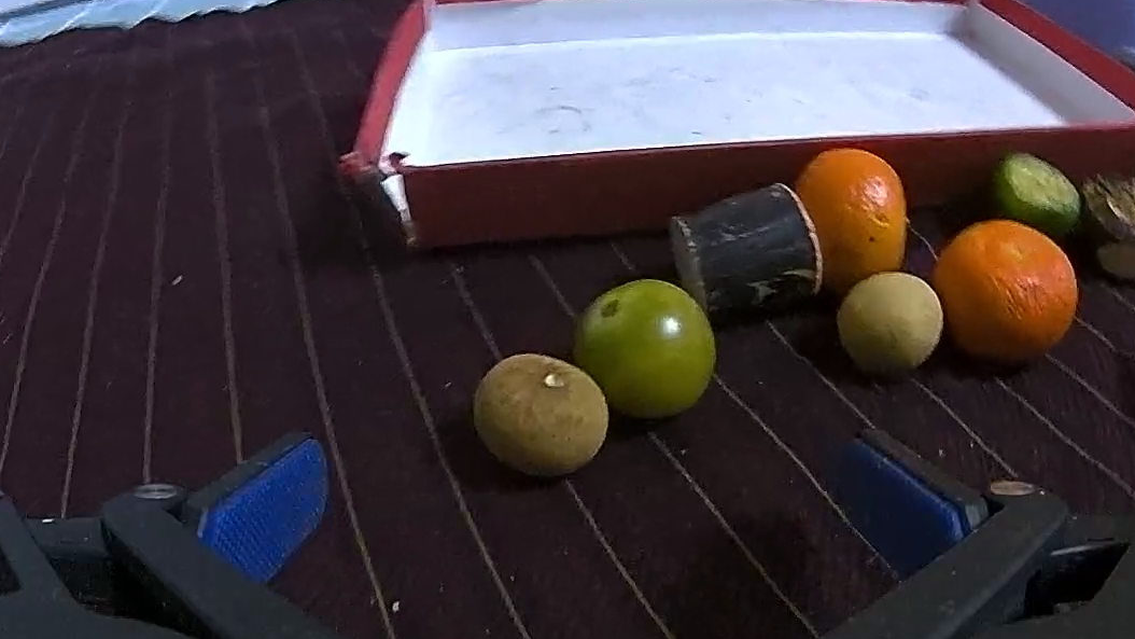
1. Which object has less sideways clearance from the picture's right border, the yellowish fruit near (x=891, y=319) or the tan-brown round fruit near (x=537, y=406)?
the yellowish fruit
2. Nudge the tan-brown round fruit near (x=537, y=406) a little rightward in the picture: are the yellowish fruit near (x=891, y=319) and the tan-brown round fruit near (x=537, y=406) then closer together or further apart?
closer together
